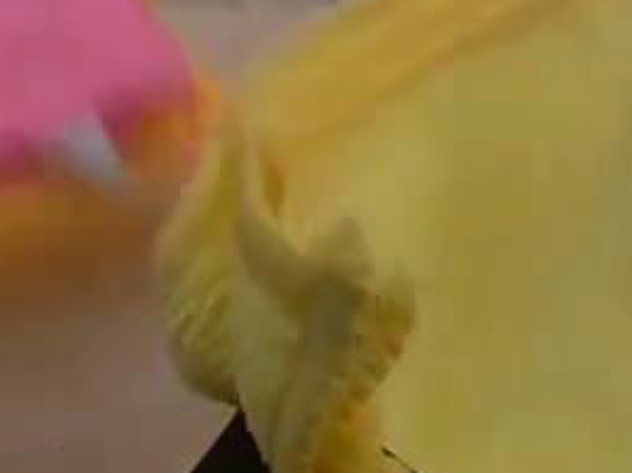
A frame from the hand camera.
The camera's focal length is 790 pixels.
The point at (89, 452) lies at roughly 257 millimeters from the camera.
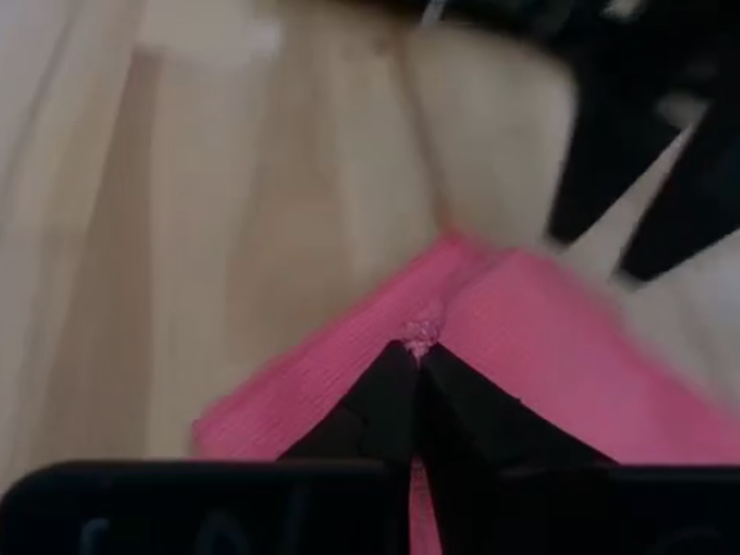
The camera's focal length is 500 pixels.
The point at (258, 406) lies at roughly 150 millimeters from the camera.
